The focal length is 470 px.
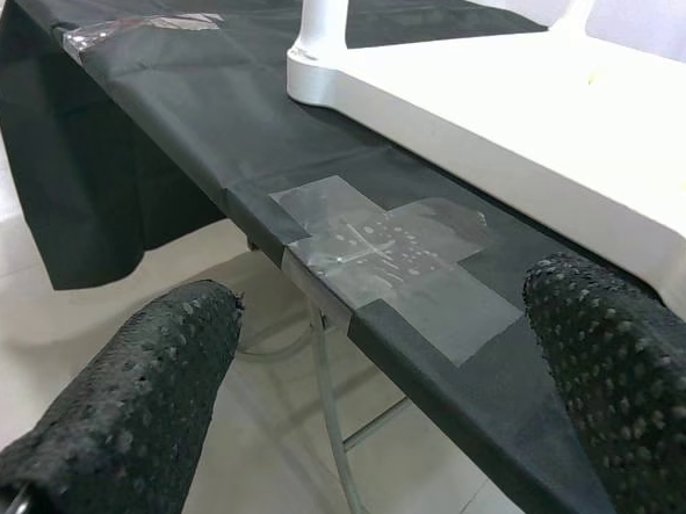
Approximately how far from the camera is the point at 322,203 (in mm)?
316

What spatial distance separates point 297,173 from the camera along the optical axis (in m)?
0.343

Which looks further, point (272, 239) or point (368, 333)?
point (272, 239)

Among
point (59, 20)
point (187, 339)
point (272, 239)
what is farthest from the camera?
point (59, 20)

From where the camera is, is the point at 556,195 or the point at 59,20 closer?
the point at 556,195

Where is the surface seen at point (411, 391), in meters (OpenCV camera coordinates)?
(0.033, 0.064, 0.225)

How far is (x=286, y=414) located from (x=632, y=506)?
3.161ft

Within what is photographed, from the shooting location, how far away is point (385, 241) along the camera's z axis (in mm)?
289

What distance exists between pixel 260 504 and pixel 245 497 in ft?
0.097

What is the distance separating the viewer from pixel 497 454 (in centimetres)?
19.6

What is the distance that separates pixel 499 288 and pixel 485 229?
0.062m

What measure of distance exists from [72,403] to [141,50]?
1.715ft

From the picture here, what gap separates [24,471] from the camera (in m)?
0.055

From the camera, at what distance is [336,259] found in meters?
0.271

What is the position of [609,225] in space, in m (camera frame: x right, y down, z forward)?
(0.169, -0.020, 0.293)

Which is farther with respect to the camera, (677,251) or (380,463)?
(380,463)

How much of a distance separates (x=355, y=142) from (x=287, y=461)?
70.5 centimetres

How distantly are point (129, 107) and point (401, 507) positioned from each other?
0.788m

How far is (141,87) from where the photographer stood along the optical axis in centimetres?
42.7

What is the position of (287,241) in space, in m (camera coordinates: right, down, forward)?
(-0.032, -0.009, 0.283)

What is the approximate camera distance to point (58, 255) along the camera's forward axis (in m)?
0.848

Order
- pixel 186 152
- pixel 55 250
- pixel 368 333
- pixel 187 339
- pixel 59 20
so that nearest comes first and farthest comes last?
1. pixel 187 339
2. pixel 368 333
3. pixel 186 152
4. pixel 59 20
5. pixel 55 250

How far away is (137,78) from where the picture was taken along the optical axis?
0.441 meters
